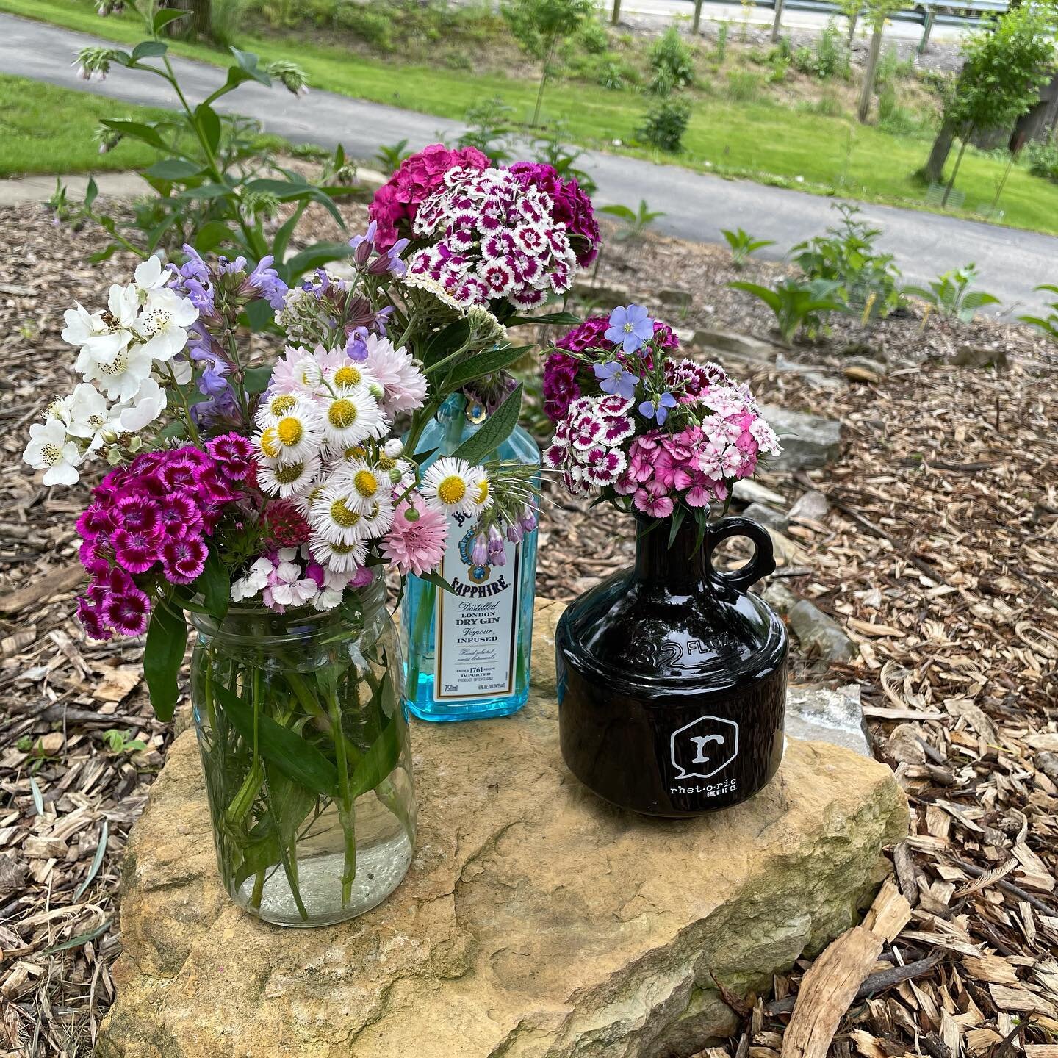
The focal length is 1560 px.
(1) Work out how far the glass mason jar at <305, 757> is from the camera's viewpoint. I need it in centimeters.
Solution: 70.4 centimeters.
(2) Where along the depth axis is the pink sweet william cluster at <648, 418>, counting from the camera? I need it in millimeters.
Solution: 769 millimeters.
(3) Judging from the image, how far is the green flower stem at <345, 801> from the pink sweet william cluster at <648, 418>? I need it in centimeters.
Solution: 23.6 centimeters.
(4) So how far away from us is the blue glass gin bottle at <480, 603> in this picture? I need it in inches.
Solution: 34.7 inches.
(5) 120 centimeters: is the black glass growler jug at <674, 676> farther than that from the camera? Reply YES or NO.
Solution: NO.
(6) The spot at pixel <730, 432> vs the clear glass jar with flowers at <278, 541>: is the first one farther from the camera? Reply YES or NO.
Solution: YES.
